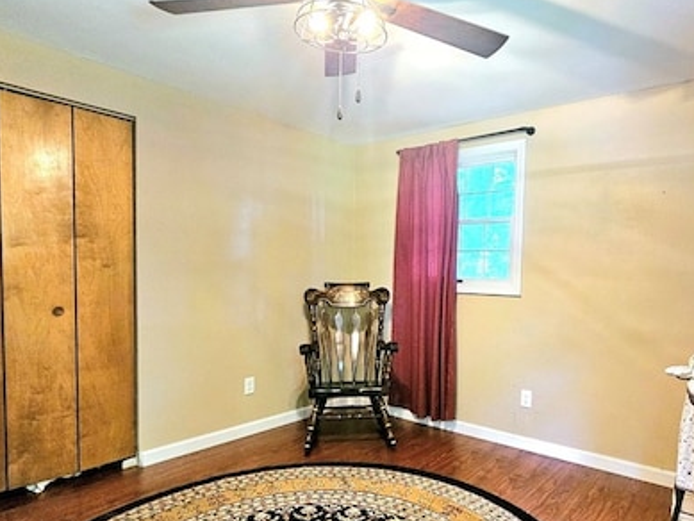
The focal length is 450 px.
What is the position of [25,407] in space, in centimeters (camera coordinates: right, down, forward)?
(-160, 77, 246)

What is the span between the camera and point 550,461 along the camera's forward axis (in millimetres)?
2555

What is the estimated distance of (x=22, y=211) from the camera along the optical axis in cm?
251

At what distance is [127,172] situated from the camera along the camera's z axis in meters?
2.83

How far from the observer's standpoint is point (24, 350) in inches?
97.6

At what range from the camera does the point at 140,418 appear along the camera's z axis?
9.16 feet

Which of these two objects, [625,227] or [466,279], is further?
[466,279]

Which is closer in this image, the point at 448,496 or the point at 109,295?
the point at 448,496

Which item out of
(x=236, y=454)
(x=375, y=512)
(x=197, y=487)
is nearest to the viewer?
(x=375, y=512)

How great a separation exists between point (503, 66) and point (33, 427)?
3.07 metres

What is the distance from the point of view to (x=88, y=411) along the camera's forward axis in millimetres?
2631

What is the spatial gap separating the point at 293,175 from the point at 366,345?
1.42 metres

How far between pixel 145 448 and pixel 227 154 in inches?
76.3

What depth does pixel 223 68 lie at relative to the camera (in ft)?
8.77

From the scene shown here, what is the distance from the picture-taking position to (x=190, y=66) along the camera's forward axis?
2.70 metres

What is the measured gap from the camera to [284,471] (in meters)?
2.55

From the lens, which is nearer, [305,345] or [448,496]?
[448,496]

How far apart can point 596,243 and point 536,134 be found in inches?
32.7

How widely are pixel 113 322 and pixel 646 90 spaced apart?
3.32 m

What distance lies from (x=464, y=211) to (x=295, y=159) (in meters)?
1.36

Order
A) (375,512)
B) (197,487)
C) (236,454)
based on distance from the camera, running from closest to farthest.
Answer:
(375,512) < (197,487) < (236,454)

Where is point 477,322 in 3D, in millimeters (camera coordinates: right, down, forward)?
(964, 459, 3114)

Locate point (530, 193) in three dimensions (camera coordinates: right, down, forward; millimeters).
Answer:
(1245, -435, 2893)
